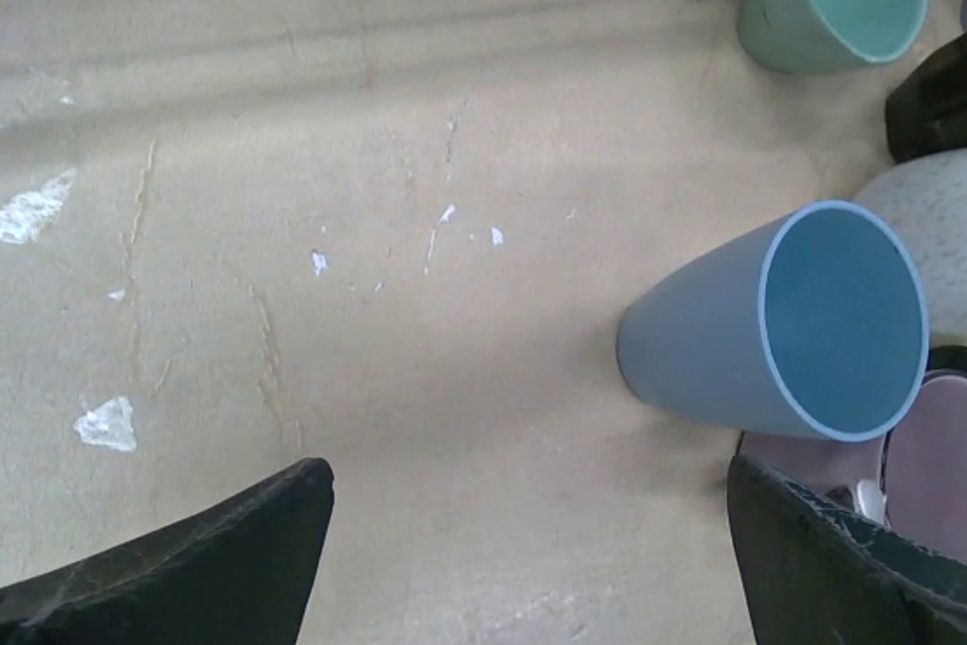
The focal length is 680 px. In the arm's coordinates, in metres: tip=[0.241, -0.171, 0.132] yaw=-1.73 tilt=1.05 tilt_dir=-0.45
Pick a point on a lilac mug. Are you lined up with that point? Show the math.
Lilac mug: pixel (948, 472)
Going straight down, the gripper lands at: (399, 465)
Offset right in the image ≈ 0.233 m
Offset up in the image ≈ -0.004 m
Image right, in the arm's axes = (cos(yaw), sin(yaw)) = (cos(-1.73), sin(-1.73)) = (-0.159, -0.987)
Image up, in the arm's axes = (-sin(yaw), cos(yaw)) = (0.987, -0.159)
Move = offset right × image right + offset up × image up = 0.233 × (-0.159, -0.987) + (-0.004) × (0.987, -0.159) = (-0.041, -0.229) m
New position = tip + move = (0.241, -0.171) + (-0.041, -0.229) = (0.200, -0.400) m
Distance to move = √((-0.041)² + (-0.229)²) = 0.233 m
Lined up (within 0.02 m)? 0.233 ≥ 0.02, so no
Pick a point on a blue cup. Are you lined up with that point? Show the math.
Blue cup: pixel (789, 332)
Going straight down, the gripper lands at: (399, 465)
Offset right in the image ≈ 0.148 m
Offset up in the image ≈ 0.055 m
Image right, in the arm's axes = (cos(yaw), sin(yaw)) = (cos(-1.73), sin(-1.73)) = (-0.159, -0.987)
Image up, in the arm's axes = (-sin(yaw), cos(yaw)) = (0.987, -0.159)
Move = offset right × image right + offset up × image up = 0.148 × (-0.159, -0.987) + 0.055 × (0.987, -0.159) = (0.031, -0.155) m
New position = tip + move = (0.241, -0.171) + (0.031, -0.155) = (0.272, -0.326) m
Distance to move = √(0.031² + (-0.155)²) = 0.158 m
Lined up (within 0.02 m)? 0.158 ≥ 0.02, so no
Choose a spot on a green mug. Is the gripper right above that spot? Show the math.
Green mug: pixel (824, 25)
Going straight down, the gripper lands at: (399, 465)
Offset right in the image ≈ 0.161 m
Offset up in the image ≈ 0.189 m
Image right, in the arm's axes = (cos(yaw), sin(yaw)) = (cos(-1.73), sin(-1.73)) = (-0.159, -0.987)
Image up, in the arm's axes = (-sin(yaw), cos(yaw)) = (0.987, -0.159)
Move = offset right × image right + offset up × image up = 0.161 × (-0.159, -0.987) + 0.189 × (0.987, -0.159) = (0.161, -0.189) m
New position = tip + move = (0.241, -0.171) + (0.161, -0.189) = (0.402, -0.360) m
Distance to move = √(0.161² + (-0.189)²) = 0.248 m
Lined up (within 0.02 m)? 0.248 ≥ 0.02, so no
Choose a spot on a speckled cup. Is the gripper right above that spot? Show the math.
Speckled cup: pixel (960, 209)
Going straight down, the gripper lands at: (399, 465)
Offset right in the image ≈ 0.218 m
Offset up in the image ≈ 0.109 m
Image right, in the arm's axes = (cos(yaw), sin(yaw)) = (cos(-1.73), sin(-1.73)) = (-0.159, -0.987)
Image up, in the arm's axes = (-sin(yaw), cos(yaw)) = (0.987, -0.159)
Move = offset right × image right + offset up × image up = 0.218 × (-0.159, -0.987) + 0.109 × (0.987, -0.159) = (0.073, -0.232) m
New position = tip + move = (0.241, -0.171) + (0.073, -0.232) = (0.314, -0.403) m
Distance to move = √(0.073² + (-0.232)²) = 0.243 m
Lined up (within 0.02 m)? 0.243 ≥ 0.02, so no
